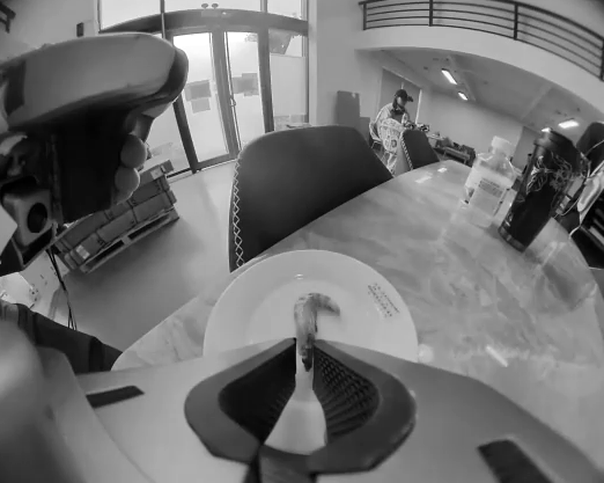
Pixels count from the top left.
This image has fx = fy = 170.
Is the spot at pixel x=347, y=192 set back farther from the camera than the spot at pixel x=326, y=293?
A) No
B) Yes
B
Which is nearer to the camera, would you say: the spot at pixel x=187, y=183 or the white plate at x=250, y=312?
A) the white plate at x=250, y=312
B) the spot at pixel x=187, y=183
A
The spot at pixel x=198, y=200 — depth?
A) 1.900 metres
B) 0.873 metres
A
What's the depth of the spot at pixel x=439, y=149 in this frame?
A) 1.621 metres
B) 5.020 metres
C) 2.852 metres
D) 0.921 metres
B
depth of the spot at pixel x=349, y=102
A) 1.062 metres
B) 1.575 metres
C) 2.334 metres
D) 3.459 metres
D
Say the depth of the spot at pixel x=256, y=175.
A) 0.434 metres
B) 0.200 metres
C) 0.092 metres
B
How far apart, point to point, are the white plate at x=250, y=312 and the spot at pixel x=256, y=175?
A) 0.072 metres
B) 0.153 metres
B
